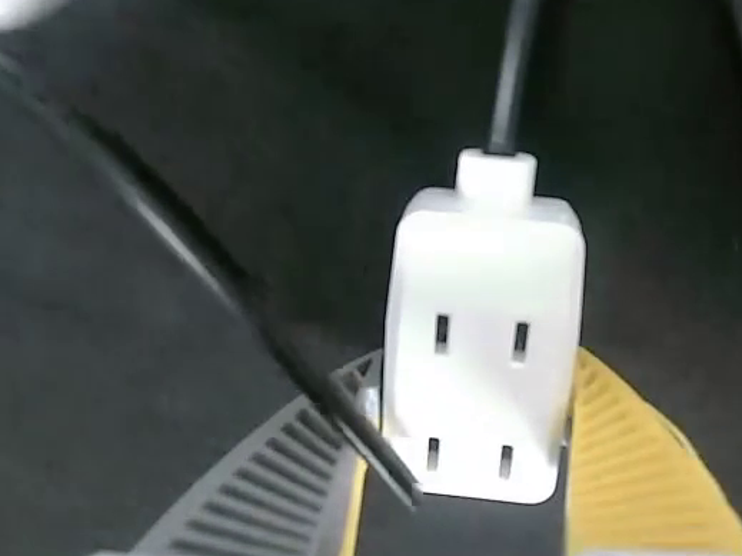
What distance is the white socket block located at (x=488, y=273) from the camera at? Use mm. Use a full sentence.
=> The camera sees the white socket block located at (x=488, y=273) at a depth of 106 millimeters.
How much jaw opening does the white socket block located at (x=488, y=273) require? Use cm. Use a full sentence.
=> The span of the white socket block located at (x=488, y=273) from edge to edge is 3.2 centimeters.
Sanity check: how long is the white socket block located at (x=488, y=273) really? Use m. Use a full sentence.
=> Measured along its longest side, the white socket block located at (x=488, y=273) is about 0.060 meters.
